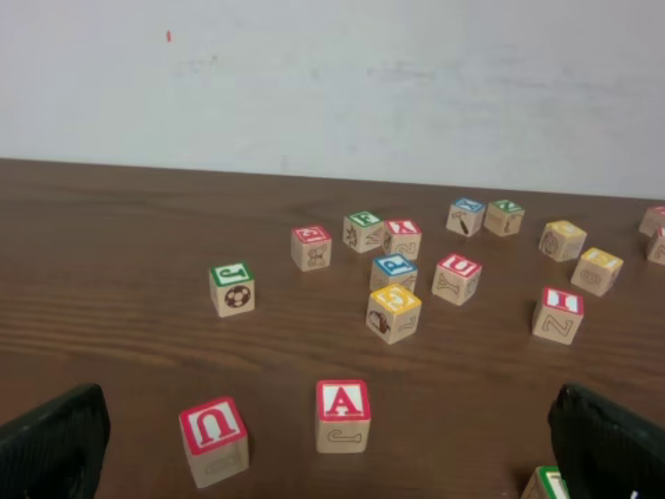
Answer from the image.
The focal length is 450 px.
Between the point at <82, 348> and the point at <286, 85>, the lens is nearest to the point at <82, 348>.
Relative to the camera, the point at <402, 149> sits at a depth of 60.1 cm.
In this image, the depth of the point at <351, 362> is roughly 33.1 cm.
